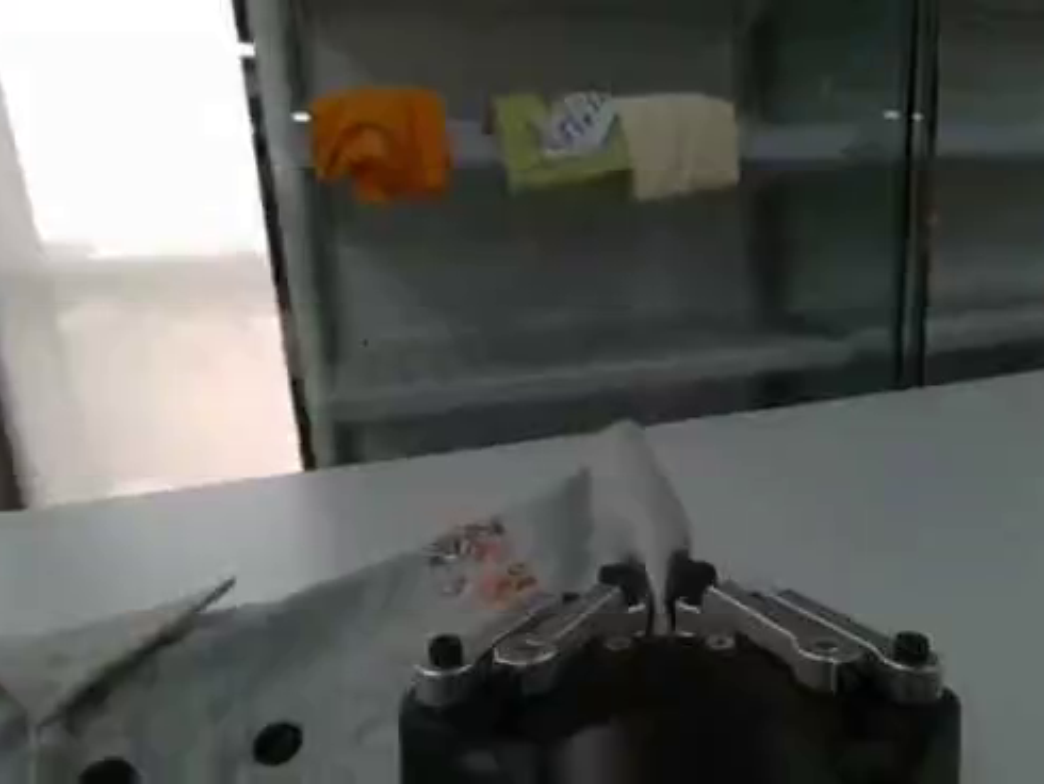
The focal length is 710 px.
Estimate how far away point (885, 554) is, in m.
0.36
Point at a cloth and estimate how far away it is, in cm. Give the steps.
Pixel: (382, 139)
Edges: (314, 144), (448, 144)
Size in the image = 448 − 314 = 134 px
True size ≈ 18.0 cm
Depth = focal length × true size ÷ size in the image = 710 × 18.0 ÷ 134 = 95.4 cm
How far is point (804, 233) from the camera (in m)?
1.43
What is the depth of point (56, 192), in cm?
138.7
